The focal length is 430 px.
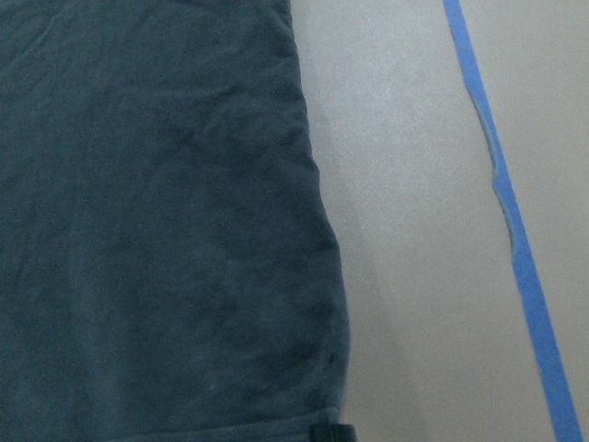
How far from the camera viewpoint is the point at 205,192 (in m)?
0.22

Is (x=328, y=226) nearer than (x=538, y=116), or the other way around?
(x=328, y=226)

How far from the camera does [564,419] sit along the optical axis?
6.52 inches

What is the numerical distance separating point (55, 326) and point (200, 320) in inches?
2.85

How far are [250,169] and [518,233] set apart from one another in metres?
0.14

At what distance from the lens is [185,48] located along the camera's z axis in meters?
0.27

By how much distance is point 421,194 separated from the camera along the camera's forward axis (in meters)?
0.21

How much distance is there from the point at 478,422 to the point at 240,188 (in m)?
0.15

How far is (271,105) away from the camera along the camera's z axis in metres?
0.24

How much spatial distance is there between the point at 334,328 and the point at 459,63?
0.559ft

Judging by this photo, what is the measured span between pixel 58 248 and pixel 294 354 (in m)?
0.14

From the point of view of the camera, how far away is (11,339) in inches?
8.03

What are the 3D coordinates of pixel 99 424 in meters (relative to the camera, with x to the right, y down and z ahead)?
(-0.084, 0.088, 0.182)

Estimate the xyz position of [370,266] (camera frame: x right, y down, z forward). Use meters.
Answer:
(0.035, 0.022, 0.201)

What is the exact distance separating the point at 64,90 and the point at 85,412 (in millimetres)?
195

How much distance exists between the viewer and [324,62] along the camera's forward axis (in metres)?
0.26

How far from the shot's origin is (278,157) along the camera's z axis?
0.23 metres

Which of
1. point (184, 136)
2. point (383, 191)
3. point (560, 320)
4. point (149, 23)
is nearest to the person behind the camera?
point (560, 320)

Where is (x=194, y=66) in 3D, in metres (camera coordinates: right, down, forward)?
(-0.063, -0.095, 0.266)

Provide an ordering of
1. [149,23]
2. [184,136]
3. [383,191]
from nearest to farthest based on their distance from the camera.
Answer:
[383,191], [184,136], [149,23]

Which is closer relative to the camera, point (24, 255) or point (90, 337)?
point (90, 337)

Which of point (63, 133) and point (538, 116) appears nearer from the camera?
point (538, 116)

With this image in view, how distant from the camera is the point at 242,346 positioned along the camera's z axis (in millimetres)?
187
